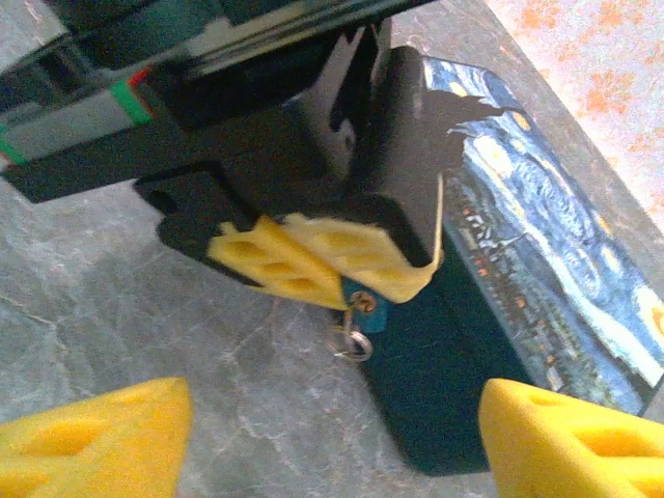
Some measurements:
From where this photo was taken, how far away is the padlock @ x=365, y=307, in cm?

12.4 centimeters from the camera.

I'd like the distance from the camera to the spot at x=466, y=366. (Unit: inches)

Approximately 5.6 inches.

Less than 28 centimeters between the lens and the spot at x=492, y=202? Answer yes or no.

Yes.

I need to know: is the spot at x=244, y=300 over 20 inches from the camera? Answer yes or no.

No.

